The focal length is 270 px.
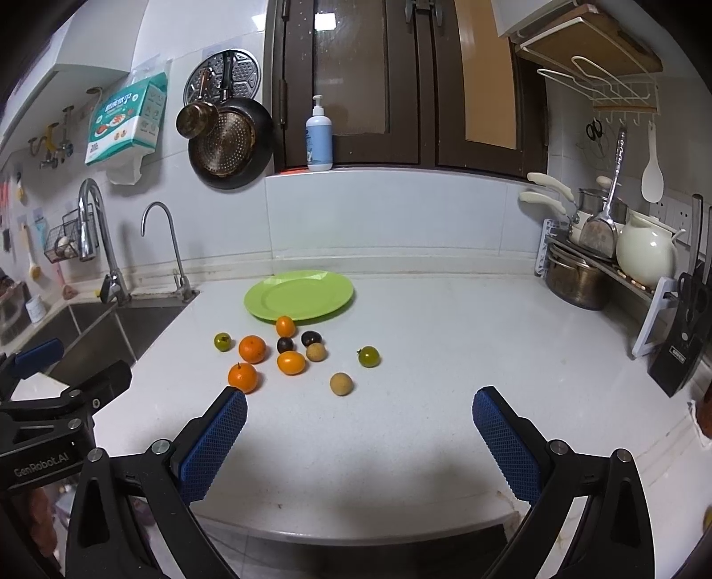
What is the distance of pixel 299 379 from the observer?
34.0cm

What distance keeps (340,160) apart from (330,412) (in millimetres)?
560

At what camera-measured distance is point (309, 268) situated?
0.644 m

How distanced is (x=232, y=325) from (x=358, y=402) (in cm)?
28.4

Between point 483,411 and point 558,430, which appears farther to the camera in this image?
point 558,430

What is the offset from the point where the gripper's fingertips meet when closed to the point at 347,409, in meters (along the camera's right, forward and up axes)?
(-0.015, 0.168, -0.081)

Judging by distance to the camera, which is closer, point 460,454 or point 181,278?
point 460,454

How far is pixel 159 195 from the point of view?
539 millimetres

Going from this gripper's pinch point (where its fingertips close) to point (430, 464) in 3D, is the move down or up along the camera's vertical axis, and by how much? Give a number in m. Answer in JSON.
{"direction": "down", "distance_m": 0.116}

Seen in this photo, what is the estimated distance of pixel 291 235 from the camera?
2.024ft

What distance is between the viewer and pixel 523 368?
34.2 centimetres

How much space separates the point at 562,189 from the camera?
1.515 feet

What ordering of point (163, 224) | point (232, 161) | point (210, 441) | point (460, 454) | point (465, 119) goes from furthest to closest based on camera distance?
point (163, 224)
point (465, 119)
point (232, 161)
point (460, 454)
point (210, 441)

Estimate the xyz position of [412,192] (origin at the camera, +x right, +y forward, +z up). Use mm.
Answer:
(119, 572, 257)

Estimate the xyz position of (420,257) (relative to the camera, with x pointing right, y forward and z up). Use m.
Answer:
(0.144, 0.635, 0.116)

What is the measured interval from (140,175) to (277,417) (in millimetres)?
685

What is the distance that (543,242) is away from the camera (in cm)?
58.8

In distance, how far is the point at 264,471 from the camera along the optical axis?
0.220 m

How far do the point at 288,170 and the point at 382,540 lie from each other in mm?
704

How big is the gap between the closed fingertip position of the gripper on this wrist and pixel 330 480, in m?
0.154

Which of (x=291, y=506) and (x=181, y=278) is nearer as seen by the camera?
(x=291, y=506)

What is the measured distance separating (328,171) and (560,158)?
0.622 m

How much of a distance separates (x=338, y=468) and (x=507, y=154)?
0.775 meters

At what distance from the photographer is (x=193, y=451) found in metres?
0.064

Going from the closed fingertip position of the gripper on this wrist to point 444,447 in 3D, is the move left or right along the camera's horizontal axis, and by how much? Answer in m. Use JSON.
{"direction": "right", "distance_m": 0.085}

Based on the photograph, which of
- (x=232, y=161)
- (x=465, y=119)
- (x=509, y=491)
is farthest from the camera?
(x=465, y=119)

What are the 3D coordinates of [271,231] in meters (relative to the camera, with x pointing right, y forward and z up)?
(-0.209, 0.610, 0.177)
